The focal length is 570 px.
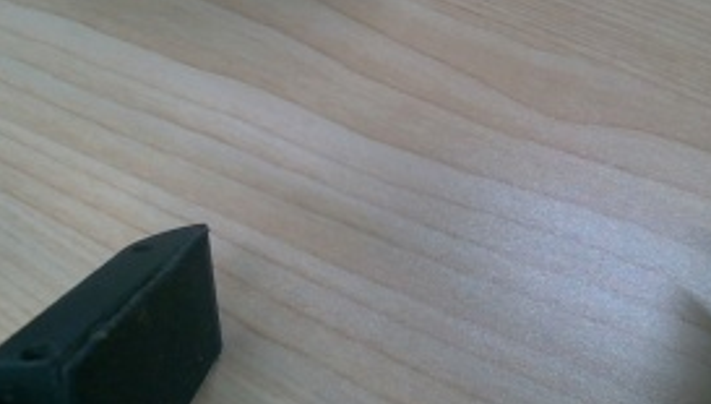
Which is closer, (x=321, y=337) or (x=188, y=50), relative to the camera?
(x=321, y=337)

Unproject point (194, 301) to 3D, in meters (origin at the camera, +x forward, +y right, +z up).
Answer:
(0.072, -0.019, -0.012)

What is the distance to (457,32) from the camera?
4.55 inches

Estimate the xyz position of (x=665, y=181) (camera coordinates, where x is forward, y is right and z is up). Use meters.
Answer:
(0.094, 0.054, 0.004)

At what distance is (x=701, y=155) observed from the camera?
0.314 ft

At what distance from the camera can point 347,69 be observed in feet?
0.37

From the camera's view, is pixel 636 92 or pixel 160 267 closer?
pixel 160 267

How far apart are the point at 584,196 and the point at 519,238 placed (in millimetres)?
14

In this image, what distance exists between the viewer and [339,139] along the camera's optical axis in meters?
0.10

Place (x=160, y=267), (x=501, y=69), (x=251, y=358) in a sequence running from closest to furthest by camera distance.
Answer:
1. (x=160, y=267)
2. (x=251, y=358)
3. (x=501, y=69)

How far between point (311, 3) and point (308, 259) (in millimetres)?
60

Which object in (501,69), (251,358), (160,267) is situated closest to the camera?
(160,267)

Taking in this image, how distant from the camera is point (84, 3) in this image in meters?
0.13

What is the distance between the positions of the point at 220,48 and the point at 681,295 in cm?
9.8

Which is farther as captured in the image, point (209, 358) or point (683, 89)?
point (683, 89)

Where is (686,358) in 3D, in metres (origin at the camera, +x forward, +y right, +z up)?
(0.080, 0.050, -0.023)

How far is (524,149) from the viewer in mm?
100

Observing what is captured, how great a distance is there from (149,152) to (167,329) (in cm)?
5.1

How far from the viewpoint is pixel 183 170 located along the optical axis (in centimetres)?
10.5

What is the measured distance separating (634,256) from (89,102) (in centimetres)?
10.4

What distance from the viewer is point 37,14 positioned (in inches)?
5.09

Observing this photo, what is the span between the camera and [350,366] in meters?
0.09

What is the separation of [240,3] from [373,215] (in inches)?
2.35
